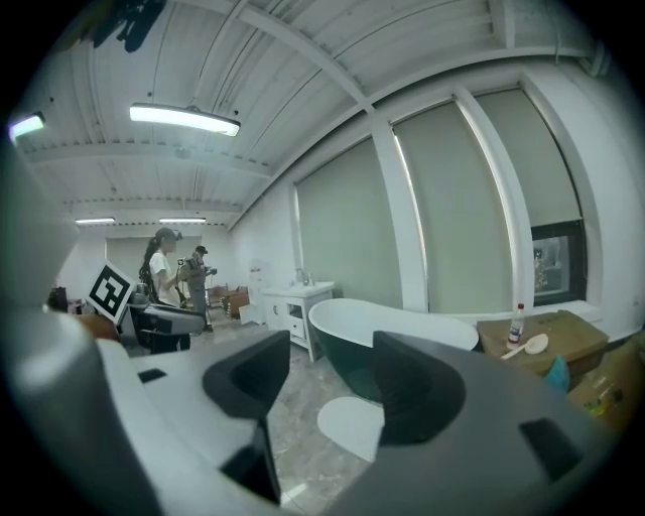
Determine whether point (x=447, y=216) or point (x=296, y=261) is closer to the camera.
Point (x=447, y=216)
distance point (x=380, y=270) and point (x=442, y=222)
Approximately 2.6 ft
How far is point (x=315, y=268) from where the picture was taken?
Approximately 7.5 ft
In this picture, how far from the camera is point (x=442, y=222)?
Approximately 3.9 ft
